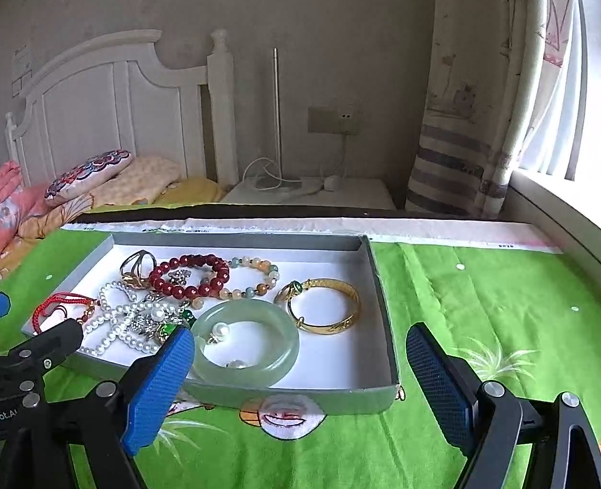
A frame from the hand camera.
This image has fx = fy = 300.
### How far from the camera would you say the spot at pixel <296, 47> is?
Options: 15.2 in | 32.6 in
32.6 in

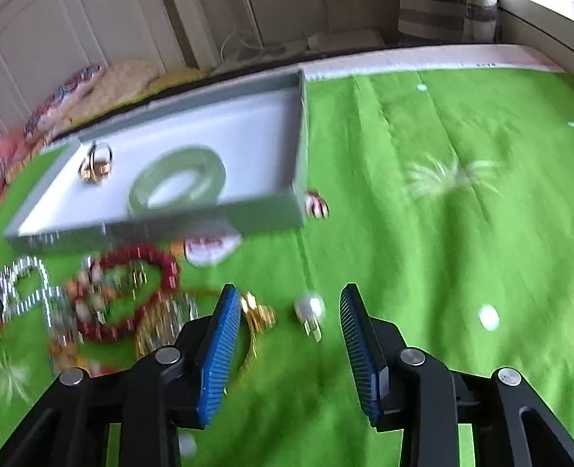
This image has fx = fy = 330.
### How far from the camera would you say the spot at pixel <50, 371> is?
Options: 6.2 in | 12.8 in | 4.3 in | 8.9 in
6.2 in

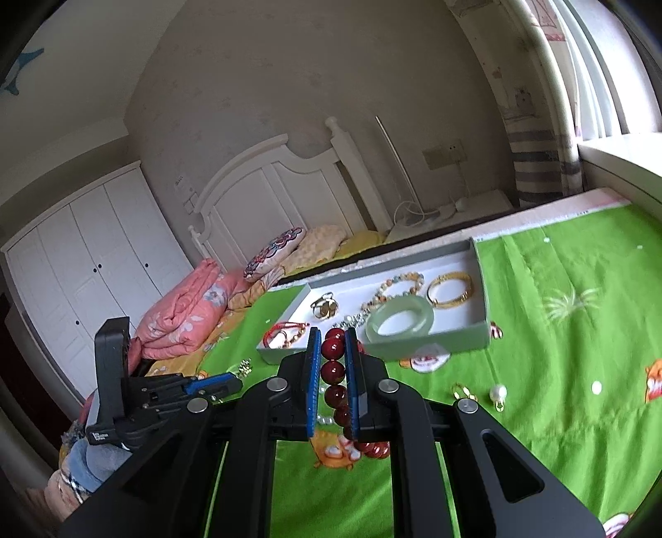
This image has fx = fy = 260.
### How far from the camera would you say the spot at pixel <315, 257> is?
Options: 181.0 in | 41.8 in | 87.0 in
41.8 in

